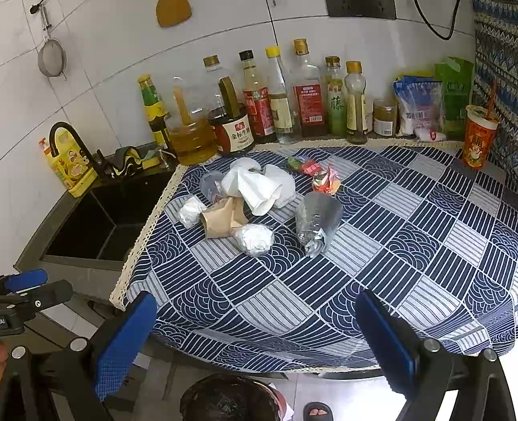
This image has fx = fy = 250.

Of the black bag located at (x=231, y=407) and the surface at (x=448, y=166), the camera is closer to the surface at (x=448, y=166).
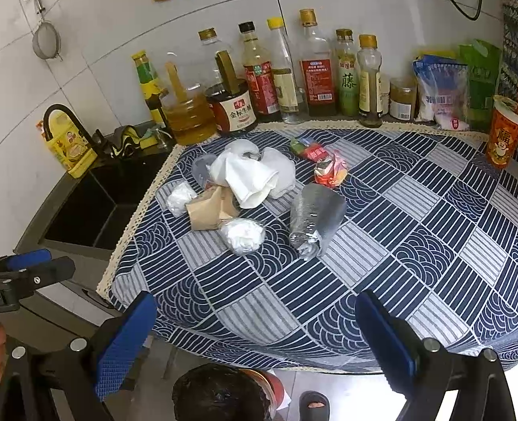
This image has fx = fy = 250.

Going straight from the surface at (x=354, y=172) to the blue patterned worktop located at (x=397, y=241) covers 5.9 inches.
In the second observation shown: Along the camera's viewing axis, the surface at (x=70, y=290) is 27.0 inches out.
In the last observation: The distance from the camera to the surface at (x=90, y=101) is 25.5 inches.
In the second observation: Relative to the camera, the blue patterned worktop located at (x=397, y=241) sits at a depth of 11.5 inches.
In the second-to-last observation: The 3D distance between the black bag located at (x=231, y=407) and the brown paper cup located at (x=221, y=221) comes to 22.9 inches.
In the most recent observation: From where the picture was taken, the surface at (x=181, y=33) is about 18.5 inches away.
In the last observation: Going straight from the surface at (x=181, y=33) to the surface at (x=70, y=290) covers 36.4 inches.
